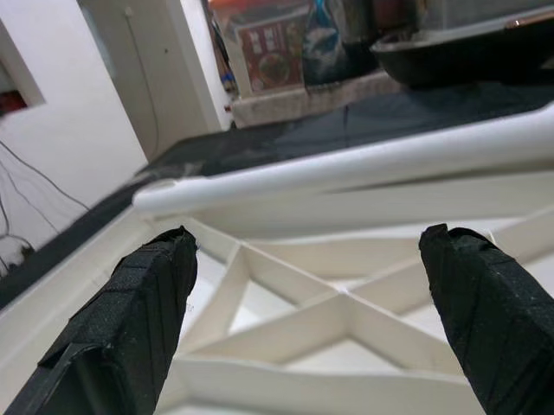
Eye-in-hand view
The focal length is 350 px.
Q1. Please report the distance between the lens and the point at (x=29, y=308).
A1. I'd estimate 9.9 in.

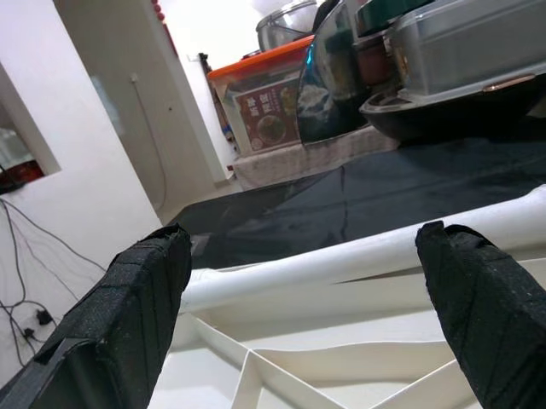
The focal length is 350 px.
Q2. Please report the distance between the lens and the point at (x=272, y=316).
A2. I'd estimate 11.5 in.

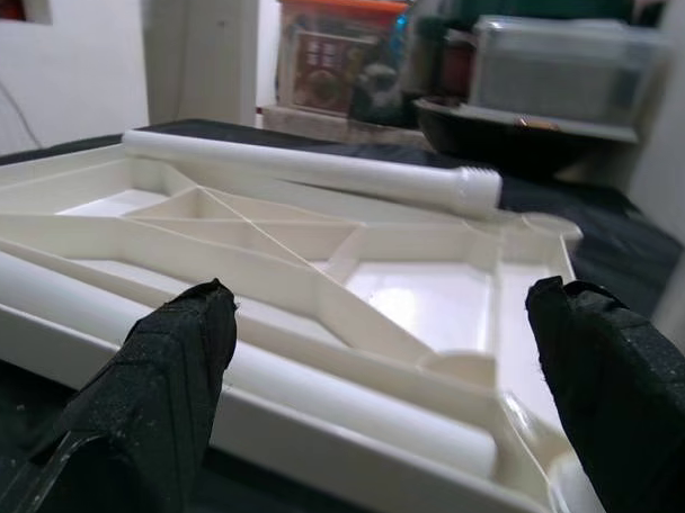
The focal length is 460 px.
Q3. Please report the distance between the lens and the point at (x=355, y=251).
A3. I'd estimate 14.3 in.

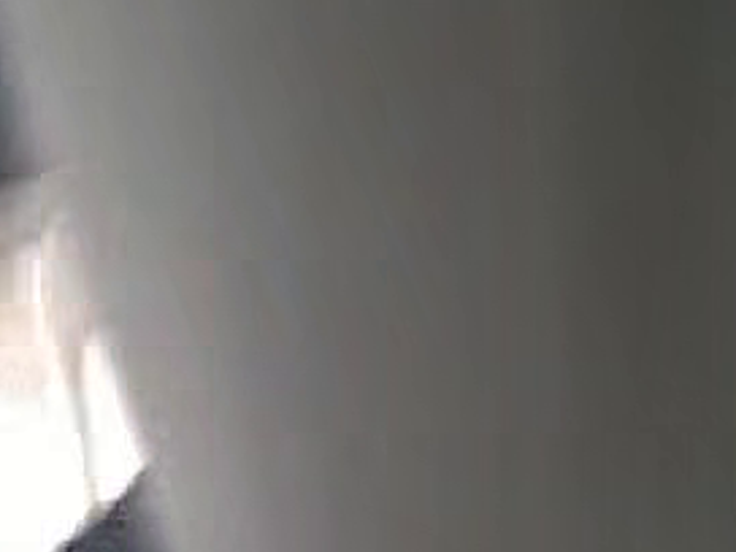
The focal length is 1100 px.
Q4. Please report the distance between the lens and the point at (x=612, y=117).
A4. I'd estimate 1.5 in.

